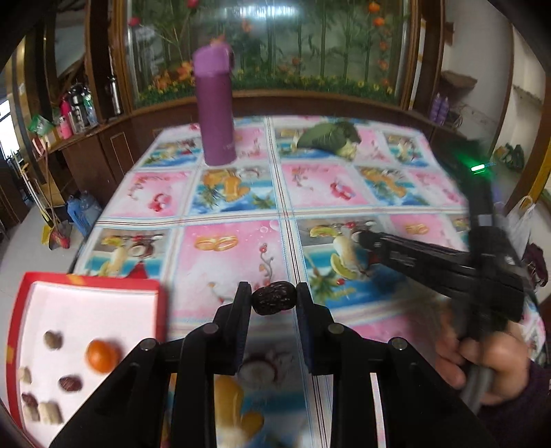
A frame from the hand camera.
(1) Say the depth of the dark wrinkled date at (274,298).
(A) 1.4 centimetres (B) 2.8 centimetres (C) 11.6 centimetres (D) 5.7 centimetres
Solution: C
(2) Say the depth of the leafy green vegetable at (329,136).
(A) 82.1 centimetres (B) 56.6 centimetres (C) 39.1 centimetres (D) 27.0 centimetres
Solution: C
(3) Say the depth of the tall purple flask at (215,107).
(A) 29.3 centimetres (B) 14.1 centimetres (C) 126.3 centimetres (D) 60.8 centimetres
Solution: A
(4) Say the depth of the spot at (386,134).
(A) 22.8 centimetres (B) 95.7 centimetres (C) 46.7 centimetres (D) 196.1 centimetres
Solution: C
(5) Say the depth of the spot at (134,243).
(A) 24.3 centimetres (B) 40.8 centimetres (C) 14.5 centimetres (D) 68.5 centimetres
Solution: A
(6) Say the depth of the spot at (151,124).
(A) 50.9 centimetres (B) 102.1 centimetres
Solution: B
